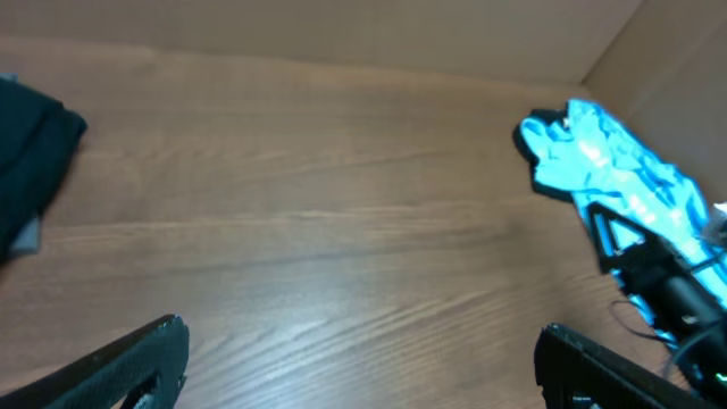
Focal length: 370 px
Q: I want to know how far the spot at pixel column 585, row 17 is from the camera. Report lengths in millimeters. Tell me briefly.
A: 879 mm from the camera.
Q: Tell me how far into the scene the spot at pixel column 402, row 265 sits, measured from the camera. Report lengths in millimeters. Tell me briefly.
A: The depth is 544 mm.
Q: At what distance from the camera does the spot at pixel column 623, row 165 appear (millimeters)? Tell me briefly.
A: Its depth is about 868 mm.
Q: Work out which of the spot at pixel column 156, row 167 and the spot at pixel column 377, row 82 is closer to the camera. Tell me briefly.
A: I'd say the spot at pixel column 156, row 167.
Q: Looking at this photo, what's the depth of the spot at pixel column 186, row 274 (millimeters)? Tell me briefly.
A: It's roughly 448 mm from the lens.
Q: What depth does the camera see the spot at pixel column 617, row 284 at (millimeters)? Tell me briefly.
A: Maybe 648 mm.
